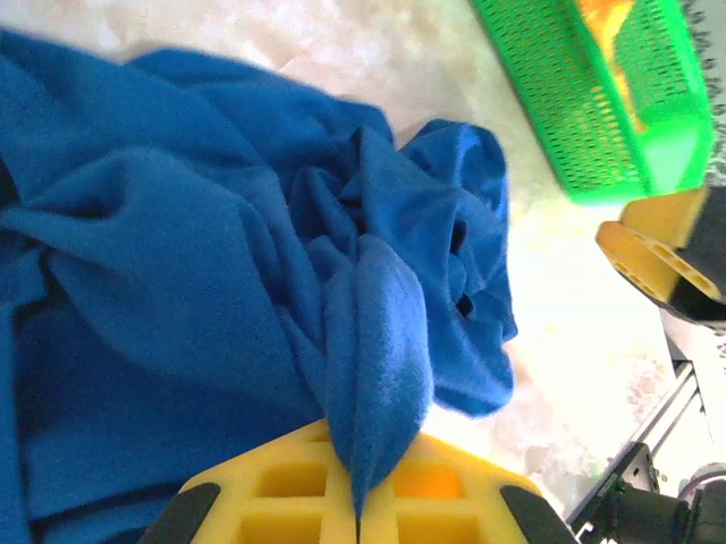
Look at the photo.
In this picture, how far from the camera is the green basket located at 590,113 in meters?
0.41
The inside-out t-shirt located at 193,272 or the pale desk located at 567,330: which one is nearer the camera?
inside-out t-shirt
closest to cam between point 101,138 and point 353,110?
point 101,138
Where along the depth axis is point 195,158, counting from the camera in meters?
0.22
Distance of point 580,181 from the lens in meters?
0.47
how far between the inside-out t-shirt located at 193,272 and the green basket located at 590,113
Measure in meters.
0.40
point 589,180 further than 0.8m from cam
No.
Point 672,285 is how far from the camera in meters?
0.29
